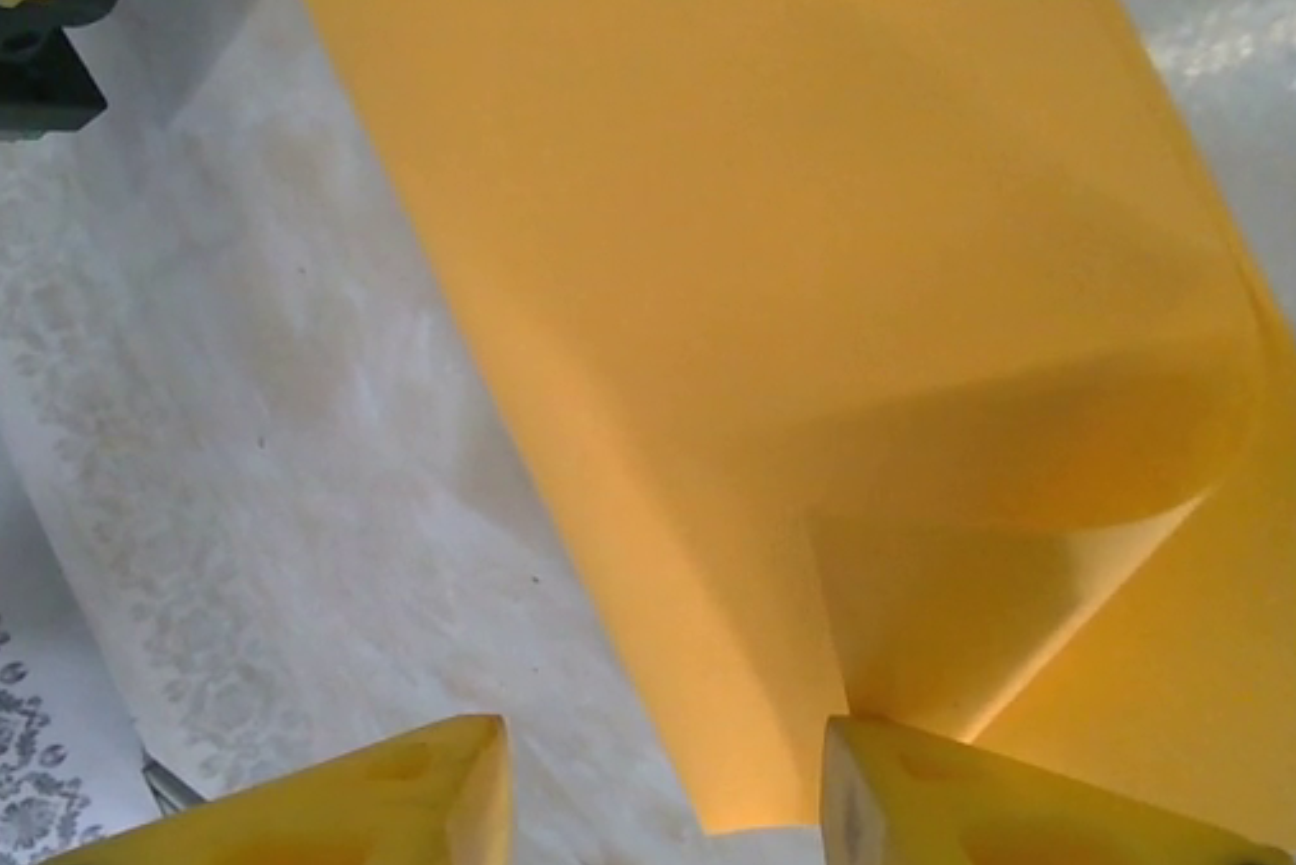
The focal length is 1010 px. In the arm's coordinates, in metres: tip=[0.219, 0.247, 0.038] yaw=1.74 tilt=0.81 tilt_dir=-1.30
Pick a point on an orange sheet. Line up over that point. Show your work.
Orange sheet: pixel (912, 406)
Going straight down, the gripper lands at: (847, 622)
Gap right in the image ≈ 0.004 m
Gap up in the image ≈ 0.029 m
Image right, in the arm's axes = (cos(yaw), sin(yaw)) = (cos(1.74), sin(1.74)) = (-0.168, 0.986)
Image up, in the arm's axes = (-sin(yaw), cos(yaw)) = (-0.986, -0.168)
Move = gap right × image right + gap up × image up = 0.004 × (-0.168, 0.986) + 0.029 × (-0.986, -0.168) = (-0.029, -0.001) m
New position = tip + move = (0.219, 0.247) + (-0.029, -0.001) = (0.190, 0.246) m
Length of the move = √((-0.029)² + (-0.001)²) = 0.029 m
Already lined up (within 0.02 m)? 0.029 ≥ 0.02, so no
